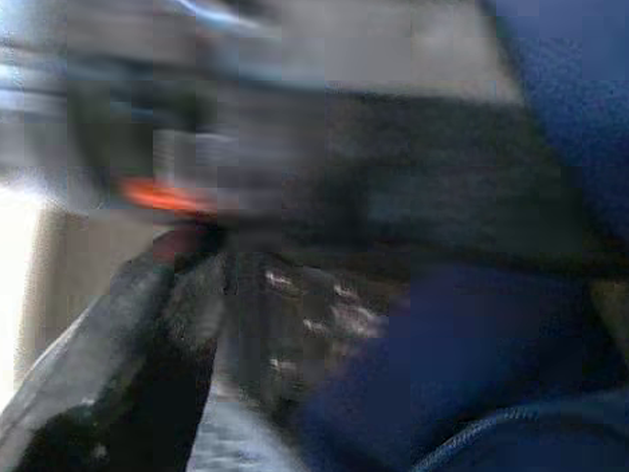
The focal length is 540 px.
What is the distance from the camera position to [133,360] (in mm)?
61

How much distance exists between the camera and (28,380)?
0.200 feet

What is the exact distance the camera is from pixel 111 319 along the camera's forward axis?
6.4 centimetres

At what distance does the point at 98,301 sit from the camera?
67 mm

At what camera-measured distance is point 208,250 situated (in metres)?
0.080

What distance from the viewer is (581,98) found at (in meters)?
0.054

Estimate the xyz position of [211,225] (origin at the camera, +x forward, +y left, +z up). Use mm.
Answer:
(83, 16, 2)

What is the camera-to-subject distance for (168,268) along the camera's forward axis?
71mm

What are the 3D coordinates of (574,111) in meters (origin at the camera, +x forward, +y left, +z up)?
(0.054, -0.026, 0.013)

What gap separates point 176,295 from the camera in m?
0.069

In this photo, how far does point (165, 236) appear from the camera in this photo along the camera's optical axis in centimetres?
7.9

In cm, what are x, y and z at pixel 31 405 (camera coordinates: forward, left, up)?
(5.8, 3.0, -1.8)
